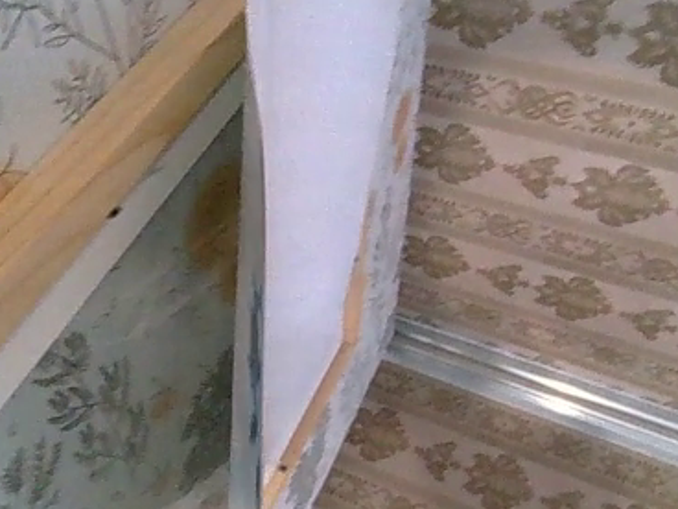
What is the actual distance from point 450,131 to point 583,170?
0.11 metres

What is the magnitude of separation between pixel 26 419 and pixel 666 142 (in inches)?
19.61

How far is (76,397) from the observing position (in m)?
0.21

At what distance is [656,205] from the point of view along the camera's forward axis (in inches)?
23.45

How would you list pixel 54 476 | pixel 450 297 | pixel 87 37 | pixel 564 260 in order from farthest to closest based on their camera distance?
pixel 450 297
pixel 564 260
pixel 54 476
pixel 87 37

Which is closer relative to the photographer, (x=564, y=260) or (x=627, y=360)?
(x=564, y=260)

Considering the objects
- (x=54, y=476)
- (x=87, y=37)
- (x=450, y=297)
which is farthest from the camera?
(x=450, y=297)

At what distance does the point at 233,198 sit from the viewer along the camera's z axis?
28.2 cm

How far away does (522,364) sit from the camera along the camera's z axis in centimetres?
81.3

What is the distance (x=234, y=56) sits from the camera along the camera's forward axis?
0.730 feet

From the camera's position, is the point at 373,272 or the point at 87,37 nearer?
the point at 87,37

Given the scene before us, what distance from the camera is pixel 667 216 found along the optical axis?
0.60 metres

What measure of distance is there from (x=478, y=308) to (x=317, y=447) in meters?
0.26

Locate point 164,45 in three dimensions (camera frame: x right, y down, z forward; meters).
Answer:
(-0.049, -0.058, 0.201)

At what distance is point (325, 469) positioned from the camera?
66.9cm

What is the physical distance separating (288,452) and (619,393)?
46.1 centimetres

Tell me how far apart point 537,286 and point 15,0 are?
0.63 m

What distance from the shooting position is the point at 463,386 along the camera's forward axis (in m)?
0.82

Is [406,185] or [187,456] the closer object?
[187,456]

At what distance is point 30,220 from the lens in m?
0.16

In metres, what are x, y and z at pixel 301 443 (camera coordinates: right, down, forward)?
(-0.026, 0.129, 0.482)

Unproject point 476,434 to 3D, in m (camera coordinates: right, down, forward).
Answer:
(0.149, 0.198, 0.798)

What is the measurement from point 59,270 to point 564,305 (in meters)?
0.63
